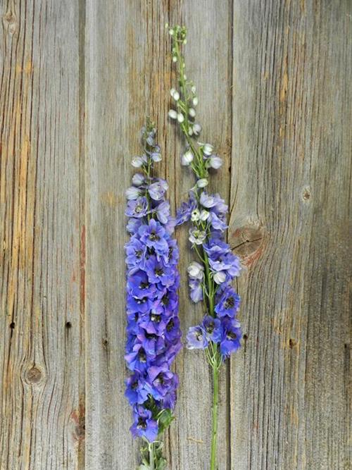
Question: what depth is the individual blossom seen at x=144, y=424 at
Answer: I'd estimate 100.4 cm.

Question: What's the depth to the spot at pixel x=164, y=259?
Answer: Looks like 100.2 cm.

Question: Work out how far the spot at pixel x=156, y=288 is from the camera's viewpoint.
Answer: 100.2 cm, roughly.

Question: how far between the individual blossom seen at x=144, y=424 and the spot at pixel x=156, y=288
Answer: roughly 17.7 cm

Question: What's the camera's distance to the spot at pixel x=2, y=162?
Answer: That's 106.5 cm.

